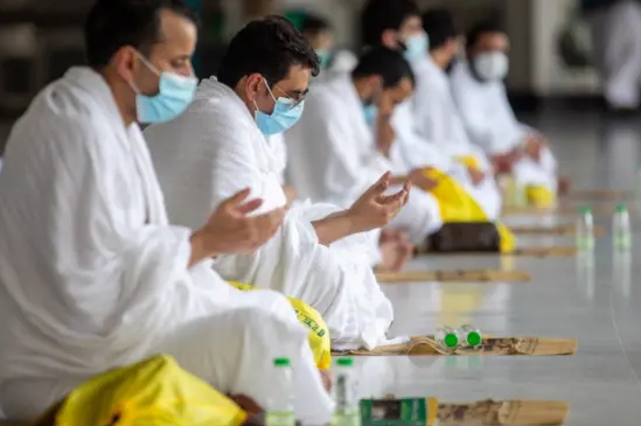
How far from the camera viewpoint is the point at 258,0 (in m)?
31.5

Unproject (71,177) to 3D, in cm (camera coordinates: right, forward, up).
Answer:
(-62, 727, 9)

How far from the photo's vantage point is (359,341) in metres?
9.66

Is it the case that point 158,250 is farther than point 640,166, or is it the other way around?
point 640,166

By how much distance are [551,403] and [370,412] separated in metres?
0.66

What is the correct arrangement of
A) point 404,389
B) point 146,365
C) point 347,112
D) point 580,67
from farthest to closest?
point 580,67, point 347,112, point 404,389, point 146,365

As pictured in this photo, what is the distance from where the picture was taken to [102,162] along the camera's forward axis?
7.28 meters

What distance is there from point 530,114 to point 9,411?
29978 millimetres

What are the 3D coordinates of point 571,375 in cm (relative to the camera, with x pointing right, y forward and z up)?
(77, 890, -50)

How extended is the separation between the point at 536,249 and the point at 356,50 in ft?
71.0

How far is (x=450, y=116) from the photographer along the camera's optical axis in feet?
59.7

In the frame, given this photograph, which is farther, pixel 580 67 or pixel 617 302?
pixel 580 67

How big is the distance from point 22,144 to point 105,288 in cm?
43

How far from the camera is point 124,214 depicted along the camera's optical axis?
7358mm

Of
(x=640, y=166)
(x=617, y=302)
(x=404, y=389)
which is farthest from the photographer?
(x=640, y=166)

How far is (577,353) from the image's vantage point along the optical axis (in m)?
9.58

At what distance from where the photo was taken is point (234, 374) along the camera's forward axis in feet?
24.7

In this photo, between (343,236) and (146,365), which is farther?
(343,236)

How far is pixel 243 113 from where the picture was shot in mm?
9280

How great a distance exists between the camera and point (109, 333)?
738 centimetres

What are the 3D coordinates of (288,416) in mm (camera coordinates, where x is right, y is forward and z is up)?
(-82, 7504, -526)

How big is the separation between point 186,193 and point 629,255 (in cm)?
557

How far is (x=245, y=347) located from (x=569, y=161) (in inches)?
696
